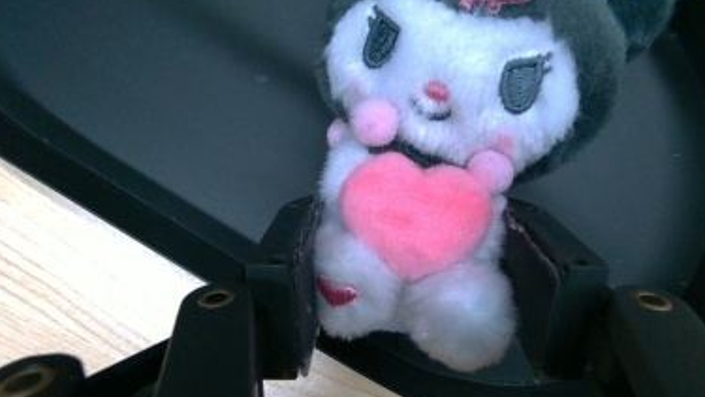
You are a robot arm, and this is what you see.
Q1. To look directly at the plush toy at (470,72), should a person facing the camera head-on turn left or right?
A1. Left.

Q2. Of the left or right border of the picture, which does the plush toy at (470,72) sit away from?
A2. Left.

